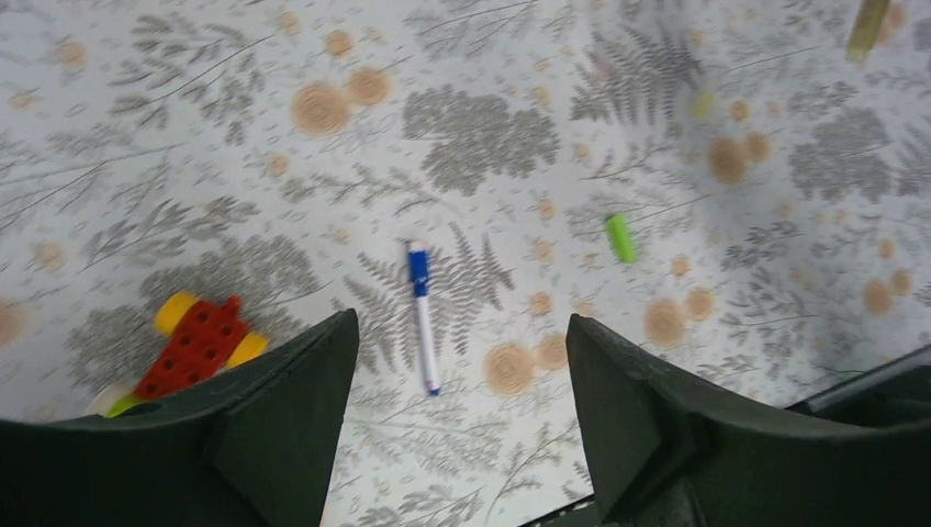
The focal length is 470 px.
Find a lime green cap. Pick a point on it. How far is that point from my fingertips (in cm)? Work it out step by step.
Where the fingertips would meet: at (460, 328), depth: about 14.9 cm
Lime green cap: at (620, 237), depth: about 39.2 cm
Forward = object depth - fingertip depth = 39.2 - 14.9 = 24.3 cm
Right of the fingertips: about 12.9 cm
Down from the fingertips: about -4.4 cm
Straight-line distance = sqrt(forward^2 + right^2 + down^2) = sqrt(24.3^2 + 12.9^2 + (-4.4)^2) = 27.9 cm
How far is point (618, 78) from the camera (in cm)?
41.9
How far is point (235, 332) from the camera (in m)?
0.286
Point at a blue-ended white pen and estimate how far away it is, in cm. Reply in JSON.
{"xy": [423, 318], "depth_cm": 34.0}
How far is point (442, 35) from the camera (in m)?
0.377
